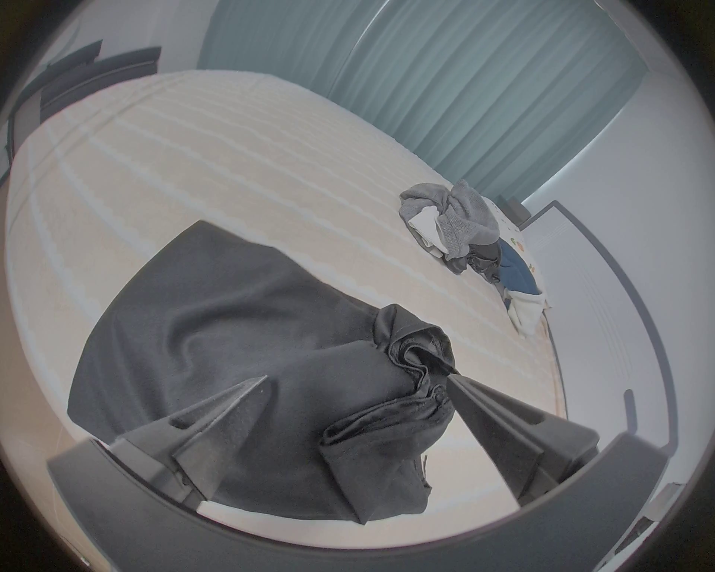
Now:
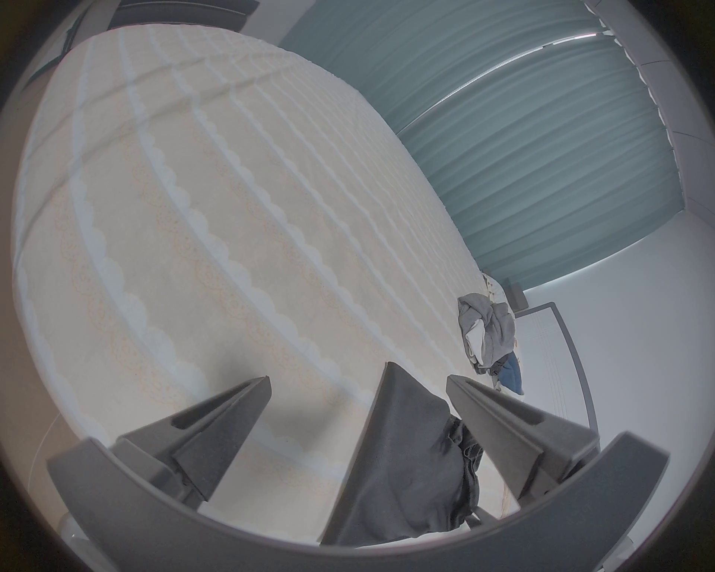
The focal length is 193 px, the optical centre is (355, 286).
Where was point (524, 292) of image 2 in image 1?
[522, 203]
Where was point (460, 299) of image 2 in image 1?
[403, 195]
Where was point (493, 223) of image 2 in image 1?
[459, 141]
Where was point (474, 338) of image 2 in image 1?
[423, 223]
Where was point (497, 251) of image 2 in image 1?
[476, 169]
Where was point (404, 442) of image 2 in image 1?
[189, 305]
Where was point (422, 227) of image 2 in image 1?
[329, 141]
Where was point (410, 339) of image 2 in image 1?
[262, 211]
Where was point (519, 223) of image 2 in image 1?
[486, 131]
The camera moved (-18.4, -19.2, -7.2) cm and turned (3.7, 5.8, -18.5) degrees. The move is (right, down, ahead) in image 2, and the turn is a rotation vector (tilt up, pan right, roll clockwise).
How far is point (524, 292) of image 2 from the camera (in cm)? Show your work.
In image 1: (522, 203)
Lens distortion: too large to triangulate
Estimated depth ≈ 140.2 cm
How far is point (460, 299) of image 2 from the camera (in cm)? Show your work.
In image 1: (403, 195)
Lens distortion: too large to triangulate
Estimated depth ≈ 53.5 cm
